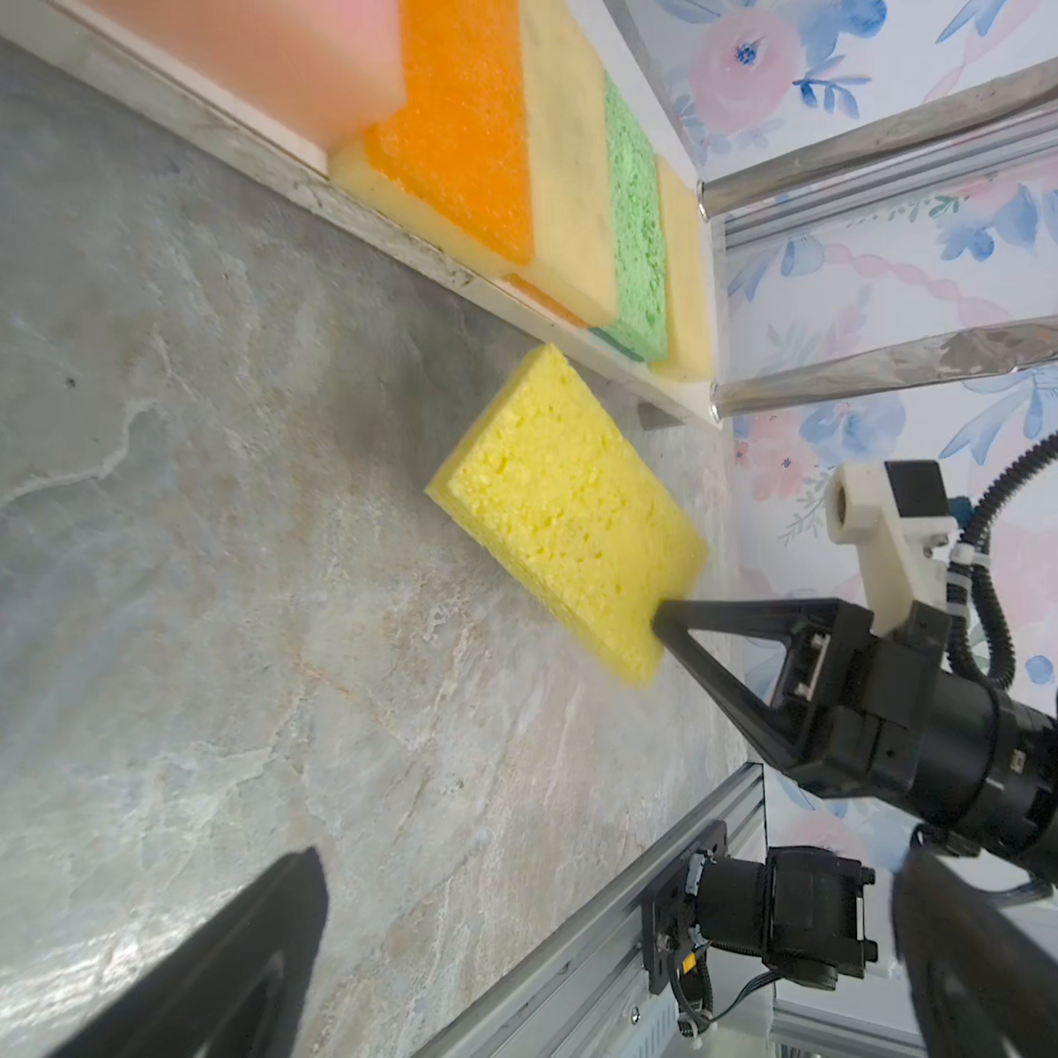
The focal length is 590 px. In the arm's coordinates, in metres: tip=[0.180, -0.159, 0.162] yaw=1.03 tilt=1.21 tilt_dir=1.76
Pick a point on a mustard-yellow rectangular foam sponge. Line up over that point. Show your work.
Mustard-yellow rectangular foam sponge: pixel (547, 487)
Where the gripper would land: (118, 792)
Gap right in the picture ≈ 0.091 m
Gap up in the picture ≈ 0.094 m
Picture right, in the arm's axes = (cos(yaw), sin(yaw)) = (cos(1.03), sin(1.03)) = (0.515, 0.857)
Picture up, in the arm's axes = (-sin(yaw), cos(yaw)) = (-0.857, 0.515)
Move = gap right × picture right + gap up × picture up = 0.091 × (0.515, 0.857) + 0.094 × (-0.857, 0.515) = (-0.034, 0.126) m
Target = tip + move = (0.180, -0.159) + (-0.034, 0.126) = (0.146, -0.033) m
Length of the move = √((-0.034)² + 0.126²) = 0.131 m
Lined up already (within 0.02 m)? 0.131 ≥ 0.02, so no
